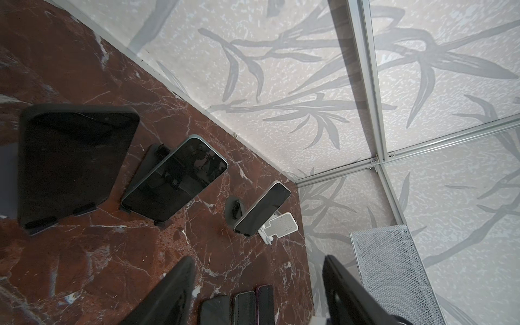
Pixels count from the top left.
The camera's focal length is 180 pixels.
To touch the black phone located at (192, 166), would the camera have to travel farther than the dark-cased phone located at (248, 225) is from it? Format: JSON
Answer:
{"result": "no"}
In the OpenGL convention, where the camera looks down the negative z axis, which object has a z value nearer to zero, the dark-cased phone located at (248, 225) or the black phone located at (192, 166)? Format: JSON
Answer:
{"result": "the black phone"}
